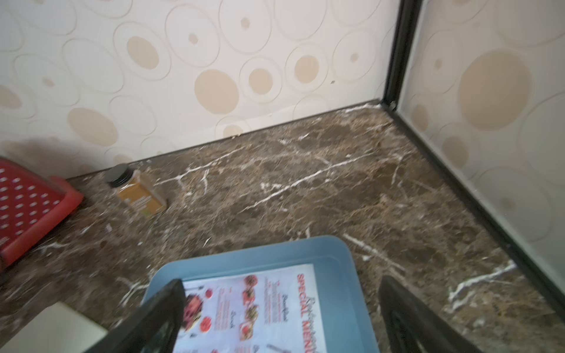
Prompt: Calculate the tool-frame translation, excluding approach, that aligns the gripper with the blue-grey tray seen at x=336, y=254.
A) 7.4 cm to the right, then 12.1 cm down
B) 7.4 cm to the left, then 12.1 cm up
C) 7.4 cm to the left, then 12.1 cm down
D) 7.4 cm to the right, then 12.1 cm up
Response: A

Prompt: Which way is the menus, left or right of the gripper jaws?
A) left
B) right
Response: A

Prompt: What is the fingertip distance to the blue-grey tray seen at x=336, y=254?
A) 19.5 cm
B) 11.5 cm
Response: A

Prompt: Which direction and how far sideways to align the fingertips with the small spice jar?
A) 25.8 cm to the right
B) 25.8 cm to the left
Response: B

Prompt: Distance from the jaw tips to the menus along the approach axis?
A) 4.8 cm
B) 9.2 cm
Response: B

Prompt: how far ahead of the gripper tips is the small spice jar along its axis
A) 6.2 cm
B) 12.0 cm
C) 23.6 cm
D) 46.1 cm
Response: C

